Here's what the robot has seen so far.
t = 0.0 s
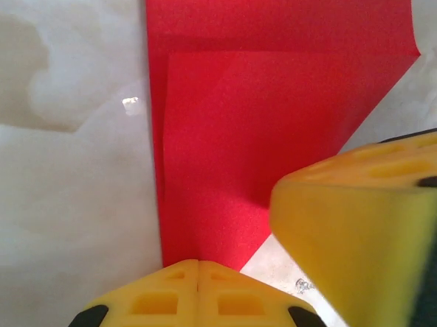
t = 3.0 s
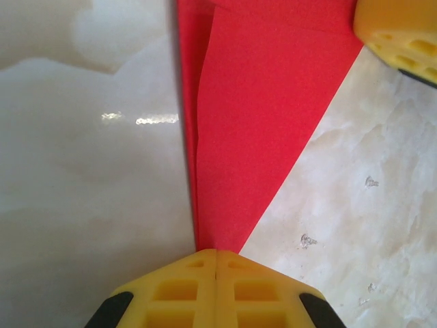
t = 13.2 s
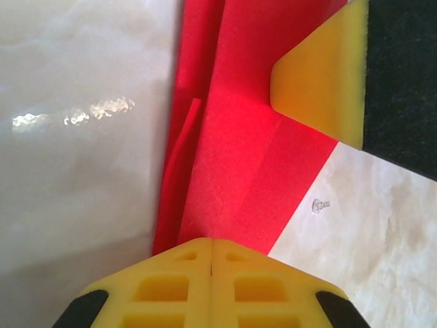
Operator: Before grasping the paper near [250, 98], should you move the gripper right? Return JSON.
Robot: {"value": true}
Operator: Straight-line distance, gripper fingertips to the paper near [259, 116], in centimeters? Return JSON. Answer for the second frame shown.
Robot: {"value_cm": 5.4}
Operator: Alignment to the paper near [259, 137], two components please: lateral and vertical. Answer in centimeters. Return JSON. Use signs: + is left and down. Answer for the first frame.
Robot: {"left_cm": -1.9, "down_cm": -4.1}
